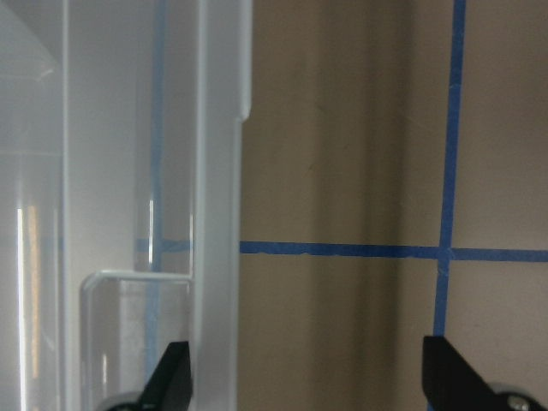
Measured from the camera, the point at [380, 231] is 32.8 cm away.
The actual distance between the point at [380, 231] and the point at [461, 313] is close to 9.9 cm.
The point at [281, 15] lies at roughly 31.1 cm from the camera.
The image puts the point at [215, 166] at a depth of 17.0 cm.
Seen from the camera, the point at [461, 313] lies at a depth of 33.6 cm.
